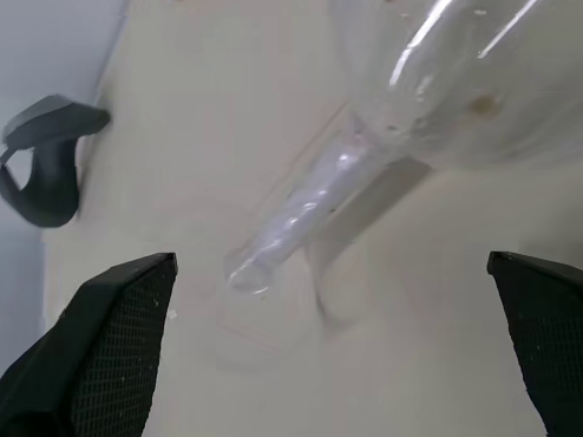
pixel (281,155) camera range (cm)	22.0
pixel (99,390) vs pixel (365,291) nearer	pixel (99,390)
depth reading for pixel (545,405) (cm)	8.0
farthest of pixel (292,304) and pixel (91,382)	pixel (292,304)
camera range to pixel (122,430) (cm)	6.9
